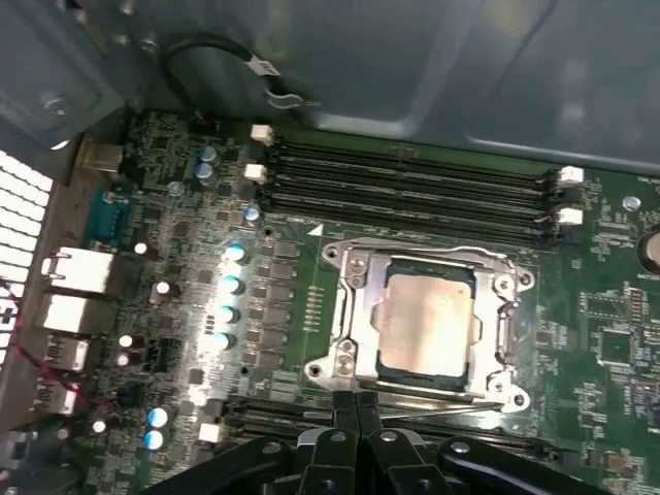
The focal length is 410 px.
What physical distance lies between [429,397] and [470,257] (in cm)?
6.8

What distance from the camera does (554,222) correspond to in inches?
7.45

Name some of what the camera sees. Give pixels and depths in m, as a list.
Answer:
- thin metal locking lever (454, 410): 0.183 m
- silvery cpu cover (433, 255): 0.197 m

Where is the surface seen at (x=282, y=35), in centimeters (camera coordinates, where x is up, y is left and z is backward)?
(8.2, 1.7, -15.4)

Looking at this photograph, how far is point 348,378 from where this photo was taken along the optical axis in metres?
0.18

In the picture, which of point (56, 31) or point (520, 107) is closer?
point (56, 31)

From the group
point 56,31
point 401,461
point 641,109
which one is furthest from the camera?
point 641,109

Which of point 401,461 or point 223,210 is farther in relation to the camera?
point 223,210

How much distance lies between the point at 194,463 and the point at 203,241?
3.94 inches

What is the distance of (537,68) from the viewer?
0.15 m

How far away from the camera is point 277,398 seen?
185 millimetres

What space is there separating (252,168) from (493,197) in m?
0.12

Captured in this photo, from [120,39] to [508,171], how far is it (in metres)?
0.18

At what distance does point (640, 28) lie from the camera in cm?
12.4

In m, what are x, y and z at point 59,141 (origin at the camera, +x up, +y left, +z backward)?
(0.043, 0.104, -0.157)

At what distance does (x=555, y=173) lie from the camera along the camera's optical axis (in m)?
0.19

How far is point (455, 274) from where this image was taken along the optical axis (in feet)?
0.63

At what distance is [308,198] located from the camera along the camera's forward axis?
203 millimetres
